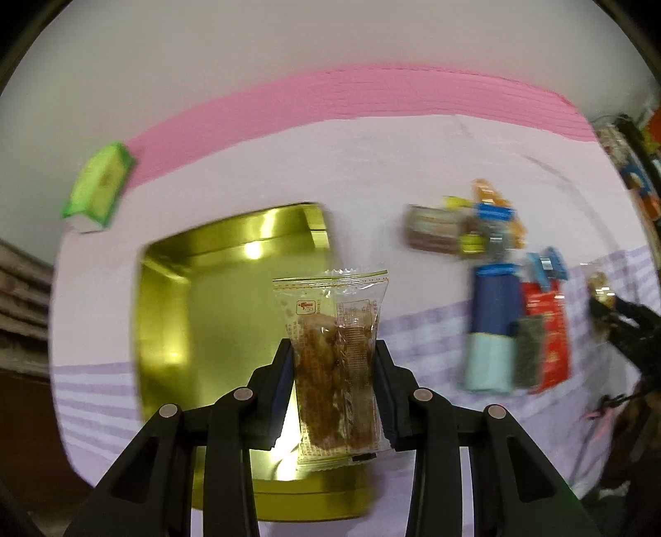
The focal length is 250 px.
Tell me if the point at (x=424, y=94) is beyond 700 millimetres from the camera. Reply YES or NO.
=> NO
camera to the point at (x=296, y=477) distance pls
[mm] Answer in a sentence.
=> Along the camera's viewing axis, the point at (x=296, y=477) is 167 millimetres out.
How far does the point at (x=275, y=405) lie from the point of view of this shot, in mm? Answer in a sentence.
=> From the lens, the point at (x=275, y=405) is about 73 millimetres away.
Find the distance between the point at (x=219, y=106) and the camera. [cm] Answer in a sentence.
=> The camera is separated from the point at (x=219, y=106) by 31.7 centimetres.
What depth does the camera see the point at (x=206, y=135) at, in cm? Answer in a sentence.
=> The distance between the lens and the point at (x=206, y=135) is 29.6 centimetres.
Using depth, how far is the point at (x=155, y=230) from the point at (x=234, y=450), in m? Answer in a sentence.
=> The point at (x=155, y=230) and the point at (x=234, y=450) sit about 0.295 metres from each other.
